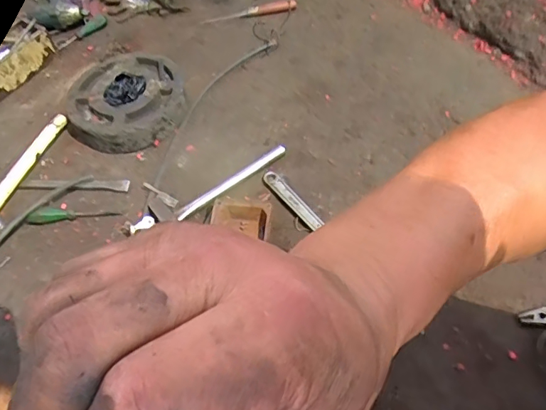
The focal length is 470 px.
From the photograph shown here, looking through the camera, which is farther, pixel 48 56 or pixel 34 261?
pixel 48 56

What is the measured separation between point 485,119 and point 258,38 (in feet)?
3.262

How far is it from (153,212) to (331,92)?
0.487m

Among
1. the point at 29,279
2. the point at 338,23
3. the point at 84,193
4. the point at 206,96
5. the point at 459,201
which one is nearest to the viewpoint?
the point at 459,201

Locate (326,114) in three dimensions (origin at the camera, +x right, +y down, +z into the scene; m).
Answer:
(0.115, -0.192, 1.005)

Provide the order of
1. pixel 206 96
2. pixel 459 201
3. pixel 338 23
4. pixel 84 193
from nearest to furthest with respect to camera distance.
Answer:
1. pixel 459 201
2. pixel 84 193
3. pixel 206 96
4. pixel 338 23

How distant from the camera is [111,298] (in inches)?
4.44

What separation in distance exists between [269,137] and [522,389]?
621 millimetres

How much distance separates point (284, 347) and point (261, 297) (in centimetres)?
1.3

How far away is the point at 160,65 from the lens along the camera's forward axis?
1074 millimetres

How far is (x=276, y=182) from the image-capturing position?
2.915 feet

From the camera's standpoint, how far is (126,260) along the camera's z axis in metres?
0.133

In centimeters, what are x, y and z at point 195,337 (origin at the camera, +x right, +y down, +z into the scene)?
(-1.7, 3.0, 10.6)

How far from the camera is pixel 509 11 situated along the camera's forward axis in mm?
1080

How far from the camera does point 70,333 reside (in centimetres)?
10.5

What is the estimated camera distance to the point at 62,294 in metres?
0.124

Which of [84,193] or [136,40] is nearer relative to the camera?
[84,193]

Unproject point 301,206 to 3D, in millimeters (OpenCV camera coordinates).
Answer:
(52, 3, 841)

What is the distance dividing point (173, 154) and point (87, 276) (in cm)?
87.1

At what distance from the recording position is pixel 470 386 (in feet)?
2.103

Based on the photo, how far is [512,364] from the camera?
2.128 feet

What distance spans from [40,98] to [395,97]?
84.6 centimetres
